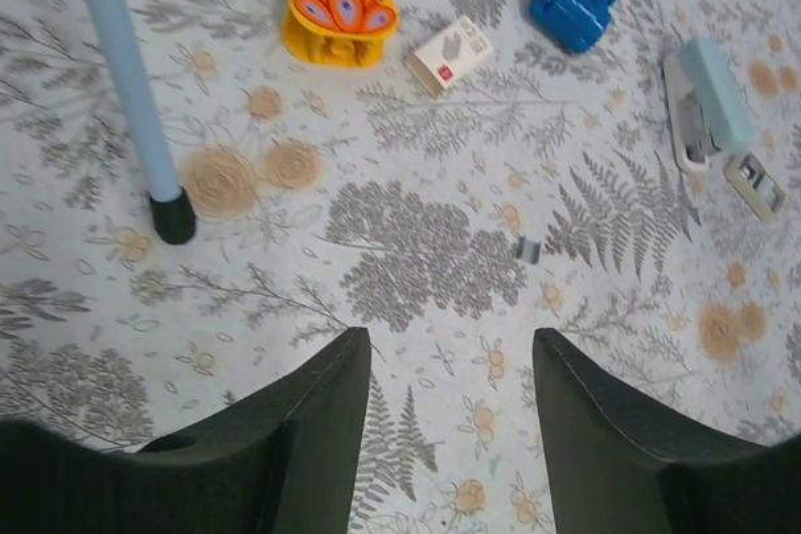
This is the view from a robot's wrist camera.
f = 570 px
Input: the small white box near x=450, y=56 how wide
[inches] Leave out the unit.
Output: 1.2
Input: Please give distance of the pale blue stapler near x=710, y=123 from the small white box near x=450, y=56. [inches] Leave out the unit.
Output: 8.2
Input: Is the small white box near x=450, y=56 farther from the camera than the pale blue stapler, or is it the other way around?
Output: pale blue stapler
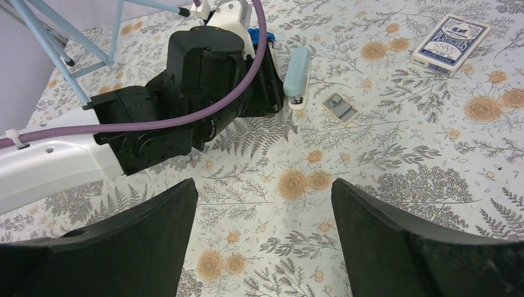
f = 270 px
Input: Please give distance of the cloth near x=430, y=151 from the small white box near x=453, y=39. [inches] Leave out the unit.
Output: 6.9
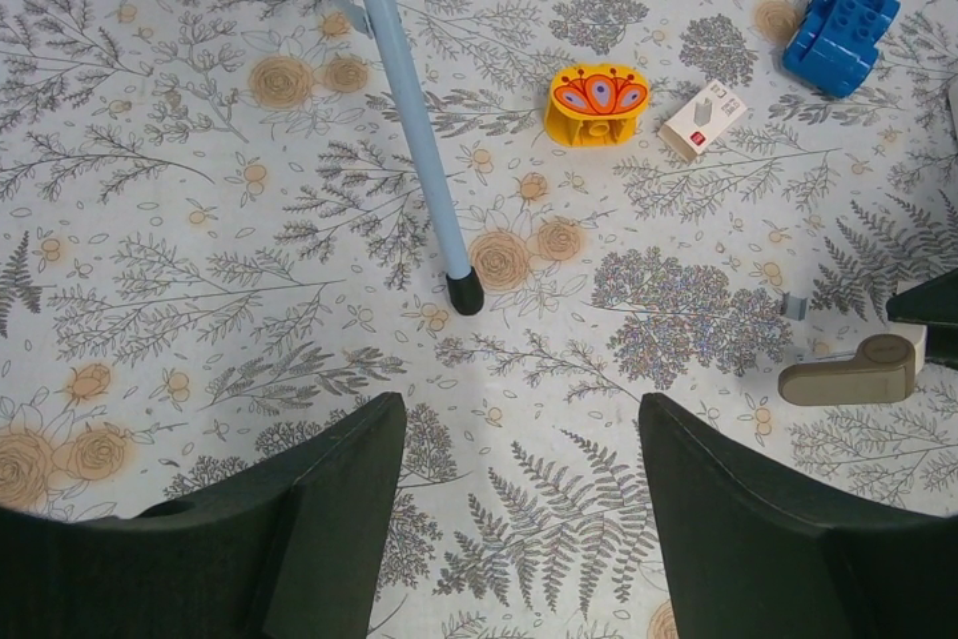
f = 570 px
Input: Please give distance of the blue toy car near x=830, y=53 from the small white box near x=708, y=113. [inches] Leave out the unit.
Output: 3.8
